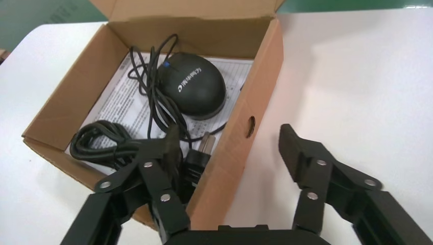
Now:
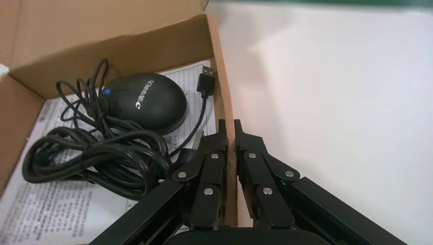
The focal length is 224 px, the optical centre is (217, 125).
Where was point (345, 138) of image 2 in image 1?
[368, 116]
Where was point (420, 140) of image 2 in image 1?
out of view
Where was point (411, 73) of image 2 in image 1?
out of view
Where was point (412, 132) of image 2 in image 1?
out of view
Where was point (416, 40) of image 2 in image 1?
out of view
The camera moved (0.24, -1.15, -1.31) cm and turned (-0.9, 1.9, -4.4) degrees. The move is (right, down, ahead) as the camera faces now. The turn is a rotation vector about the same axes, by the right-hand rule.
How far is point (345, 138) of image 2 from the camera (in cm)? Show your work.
Match in image 1: (368, 116)
Lens distortion: small
With the camera's turn undone = (368, 116) rotated by (0.9, -1.9, 4.4) degrees = (358, 124)
Shift in y = 124 - 138 = -14 px
Pixels from centre = 124 - 125 = -1 px
Depth = (focal length * move down - pixels from centre * move ahead) / shift = (224 * (-1.15) - (-1) * (-1.31)) / (-14) = (-257.6 - 1.31) / (-14) = -258.91 / (-14) = 18.5 cm
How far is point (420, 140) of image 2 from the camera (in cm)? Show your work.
Match in image 1: out of view, so can't triangulate
Estimated depth ~ 16.2 cm
